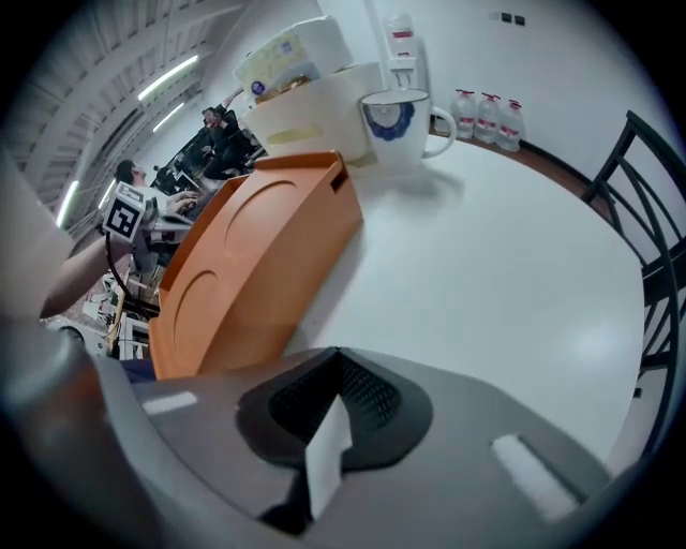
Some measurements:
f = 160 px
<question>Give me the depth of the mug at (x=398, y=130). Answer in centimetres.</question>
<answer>Its depth is about 13.1cm.</answer>
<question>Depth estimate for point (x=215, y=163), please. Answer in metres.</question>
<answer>1.570m, roughly.</answer>
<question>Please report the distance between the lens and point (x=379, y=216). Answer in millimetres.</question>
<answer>The camera is 176mm from point (x=379, y=216).</answer>
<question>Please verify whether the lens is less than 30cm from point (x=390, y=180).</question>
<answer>Yes</answer>
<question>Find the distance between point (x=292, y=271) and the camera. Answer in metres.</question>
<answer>Point (x=292, y=271) sits about 0.123m away.</answer>
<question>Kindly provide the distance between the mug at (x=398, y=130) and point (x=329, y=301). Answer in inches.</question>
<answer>Somewhere around 7.5in.</answer>
